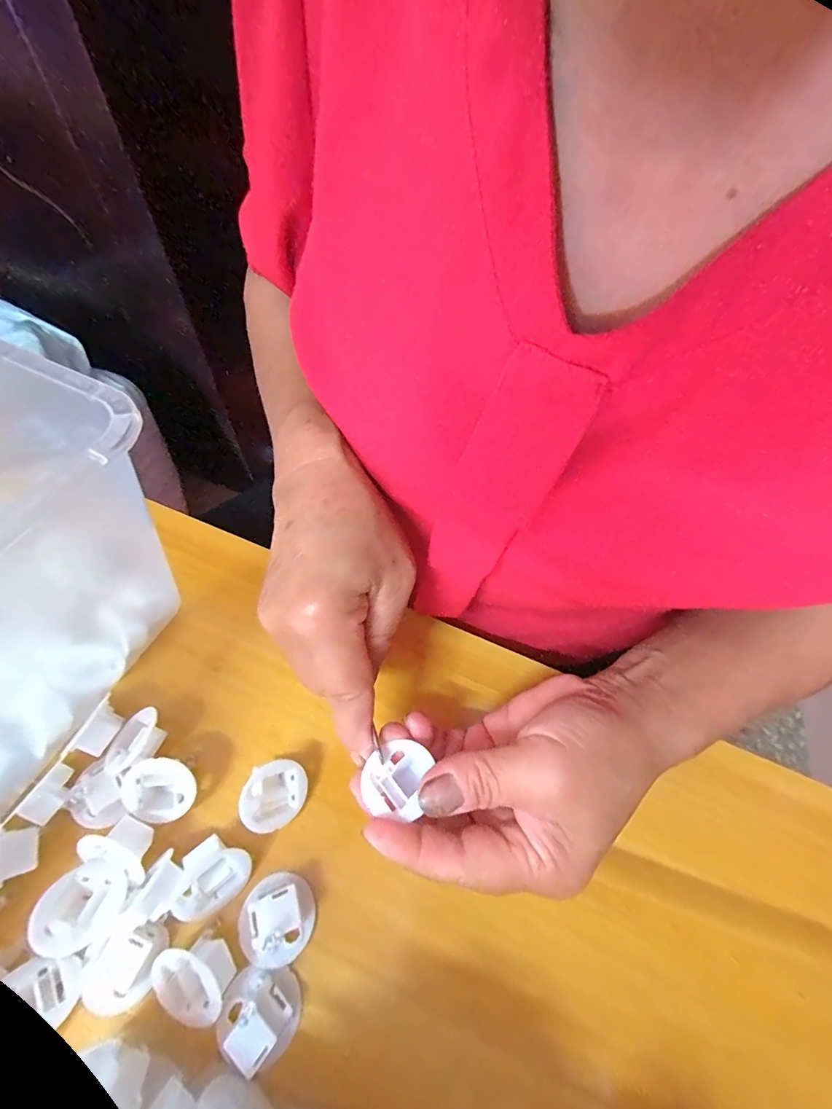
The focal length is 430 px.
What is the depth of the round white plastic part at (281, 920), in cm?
19.2
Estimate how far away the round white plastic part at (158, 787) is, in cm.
21.3
